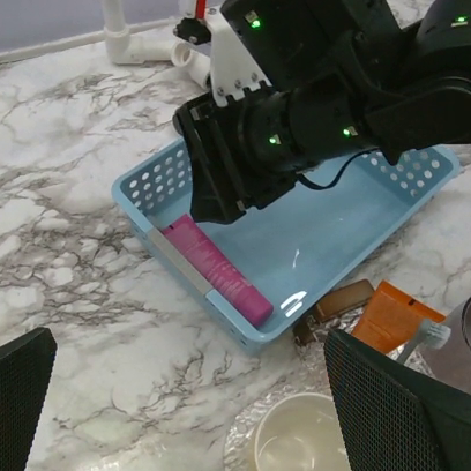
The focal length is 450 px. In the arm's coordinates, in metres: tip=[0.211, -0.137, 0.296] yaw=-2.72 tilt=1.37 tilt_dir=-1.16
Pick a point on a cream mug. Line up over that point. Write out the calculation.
Cream mug: at (299, 462)
Where the gripper would land: (188, 457)
Offset right in the picture: about 0.096 m
Offset up in the picture: about -0.006 m
Picture right, in the arm's axes = (cos(yaw), sin(yaw)) = (cos(-2.72), sin(-2.72)) = (-0.912, -0.409)
Picture up, in the arm's axes = (-sin(yaw), cos(yaw)) = (0.409, -0.912)
Move = offset right * picture right + offset up * picture up = 0.096 * (-0.912, -0.409) + (-0.006) * (0.409, -0.912) = (-0.090, -0.034) m
Goal = tip + move = (0.211, -0.137) + (-0.090, -0.034) = (0.121, -0.171) m
Length of the move = sqrt((-0.090)^2 + (-0.034)^2) = 0.096 m
Already lined up (within 0.02 m)? 0.096 >= 0.02, so no
